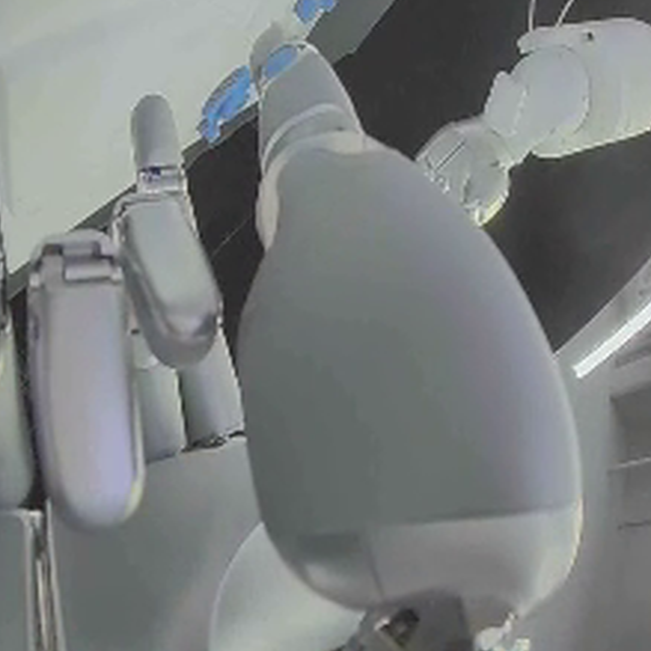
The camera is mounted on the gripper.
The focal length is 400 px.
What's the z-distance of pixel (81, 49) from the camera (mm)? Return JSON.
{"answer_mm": 146}
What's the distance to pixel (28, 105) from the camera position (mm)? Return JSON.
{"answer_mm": 144}
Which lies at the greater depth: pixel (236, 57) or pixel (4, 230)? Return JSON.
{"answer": "pixel (236, 57)"}
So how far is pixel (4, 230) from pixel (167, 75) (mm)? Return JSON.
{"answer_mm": 148}
